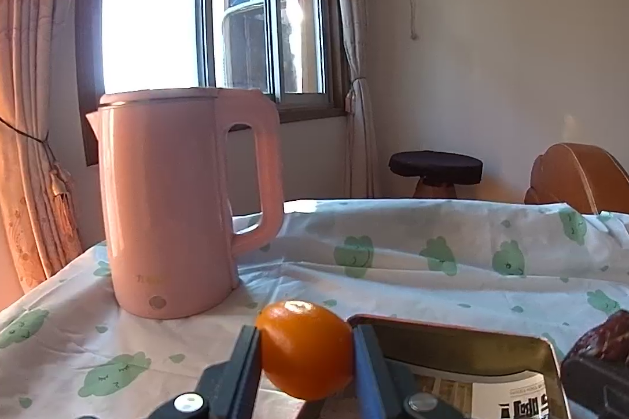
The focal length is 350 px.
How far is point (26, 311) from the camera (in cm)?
27.0
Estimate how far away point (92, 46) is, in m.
0.773
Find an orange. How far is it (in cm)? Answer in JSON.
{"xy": [308, 358], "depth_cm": 11.0}
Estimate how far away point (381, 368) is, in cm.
9.3
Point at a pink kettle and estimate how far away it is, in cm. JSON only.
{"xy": [173, 243], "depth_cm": 30.9}
